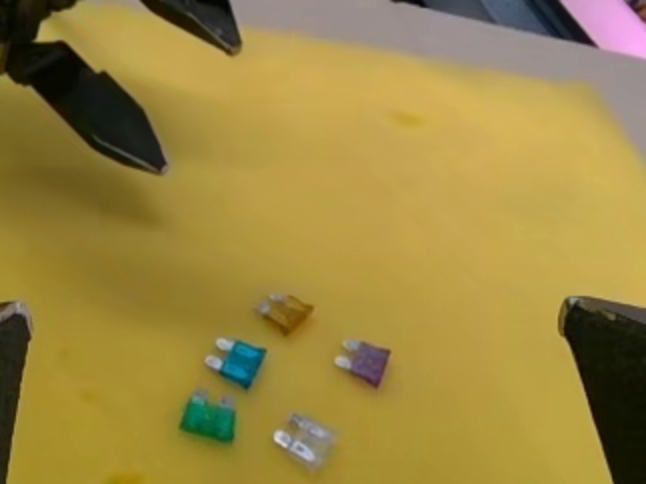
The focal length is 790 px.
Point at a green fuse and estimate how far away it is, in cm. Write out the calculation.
Pixel: (209, 419)
Edges: (184, 408), (234, 422)
Size in the image = sqrt((234 - 184)^2 + (422 - 408)^2) = 52 px
Actual size: about 1.7 cm
Distance = focal length * actual size / size in the image = 790 * 1.7 / 52 = 25.8 cm
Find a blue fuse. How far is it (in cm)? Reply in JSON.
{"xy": [239, 365], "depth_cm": 28.1}
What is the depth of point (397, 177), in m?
0.397
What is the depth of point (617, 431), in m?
0.091
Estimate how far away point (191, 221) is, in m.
0.331
